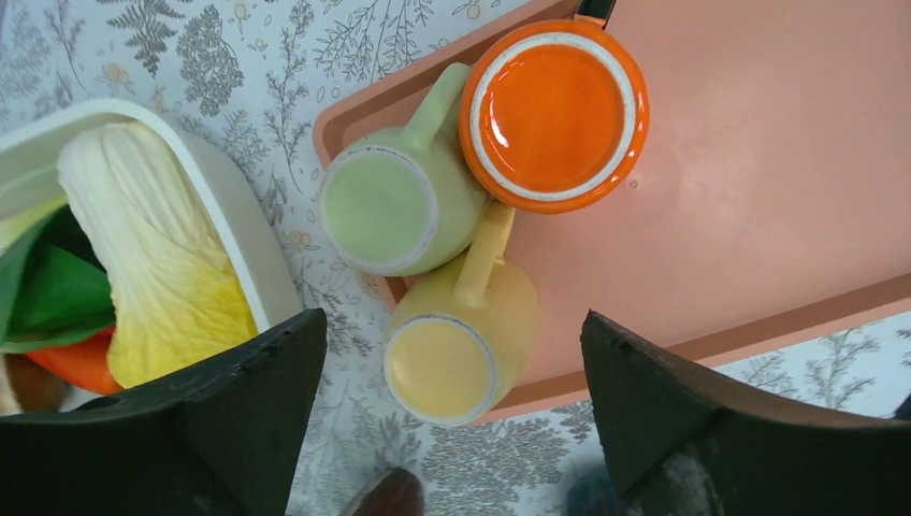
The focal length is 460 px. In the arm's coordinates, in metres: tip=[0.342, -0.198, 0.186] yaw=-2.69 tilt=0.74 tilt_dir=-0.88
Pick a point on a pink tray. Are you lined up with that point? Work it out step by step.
Pink tray: pixel (752, 214)
Spot straight below the gripper: (486, 278)
Offset right in the picture ≈ 0.144 m
Offset up in the picture ≈ 0.028 m
Picture right, in the arm's axes = (cos(yaw), sin(yaw)) = (cos(-2.69), sin(-2.69)) = (-0.900, -0.436)
Picture up, in the arm's axes = (-sin(yaw), cos(yaw)) = (0.436, -0.900)
Move = offset right * picture right + offset up * picture up = 0.144 * (-0.900, -0.436) + 0.028 * (0.436, -0.900) = (-0.117, -0.088) m
New position = tip + move = (0.342, -0.198) + (-0.117, -0.088) = (0.225, -0.286) m
Length of the move = sqrt((-0.117)^2 + (-0.088)^2) = 0.146 m
Lined up (within 0.02 m)? 0.146 >= 0.02, so no
